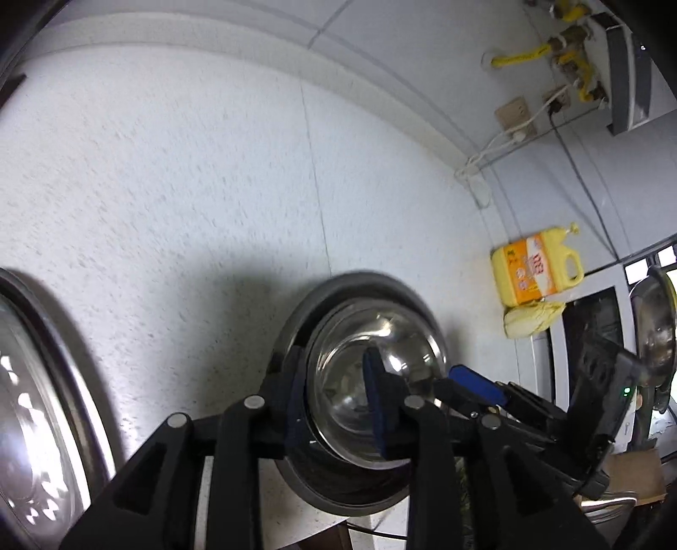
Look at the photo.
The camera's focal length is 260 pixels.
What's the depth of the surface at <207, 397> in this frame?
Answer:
5.7 in
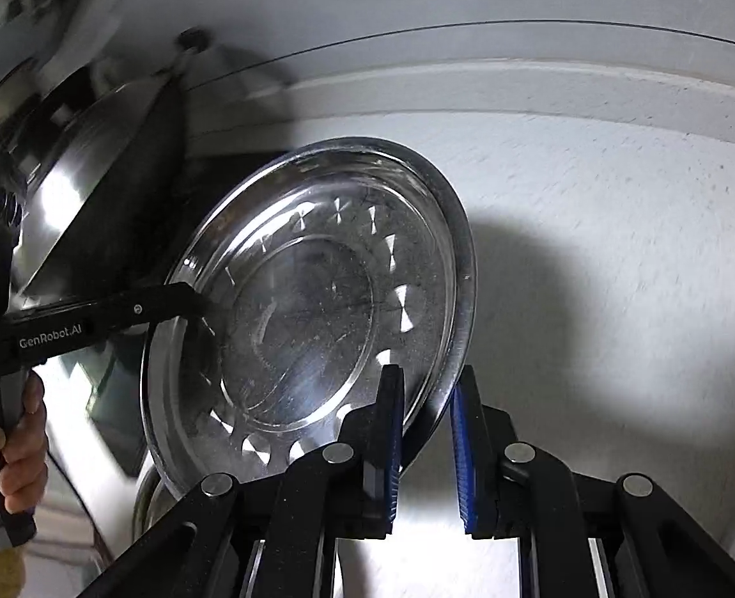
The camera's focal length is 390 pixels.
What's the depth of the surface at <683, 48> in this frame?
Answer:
7.5 in
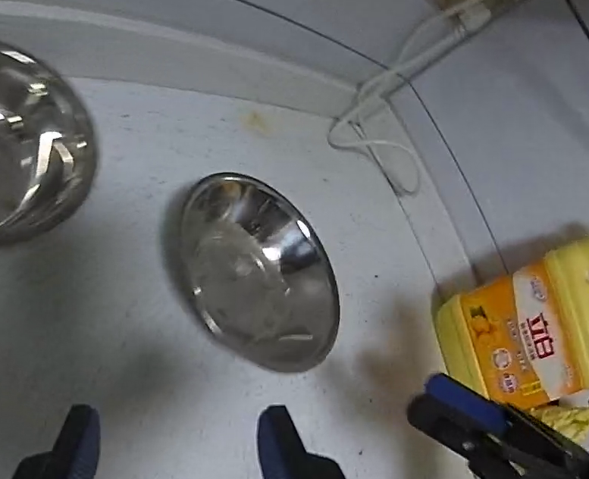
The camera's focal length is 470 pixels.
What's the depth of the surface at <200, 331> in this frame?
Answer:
10.3 in
